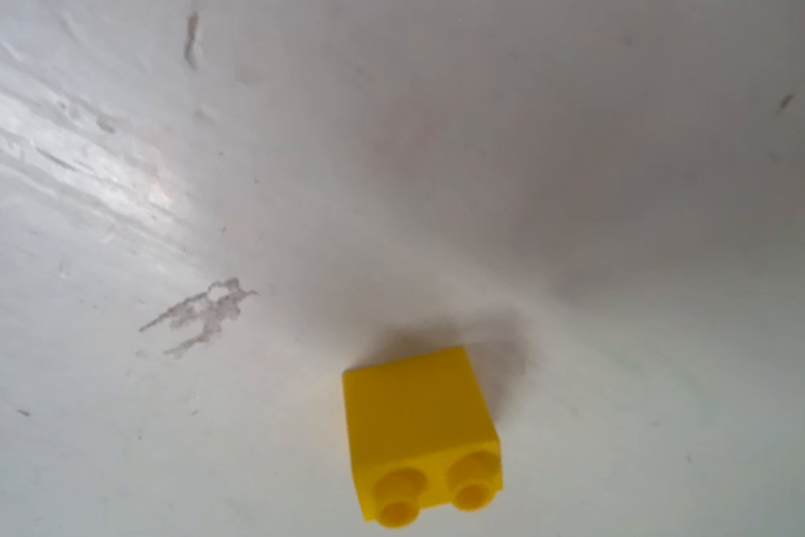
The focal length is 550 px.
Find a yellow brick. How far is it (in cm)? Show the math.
Position in the image: (420, 424)
Endpoints: (351, 454), (492, 423)
Size in pixels = √((492 - 351)² + (454 - 423)²) = 144 px
Physical size ≈ 3.1 cm
Depth = focal length · physical size / size in pixels = 550 · 3.1 / 144 = 11.8 cm
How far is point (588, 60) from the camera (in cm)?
10.7
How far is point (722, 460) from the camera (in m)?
0.18
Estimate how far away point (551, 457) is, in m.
0.16
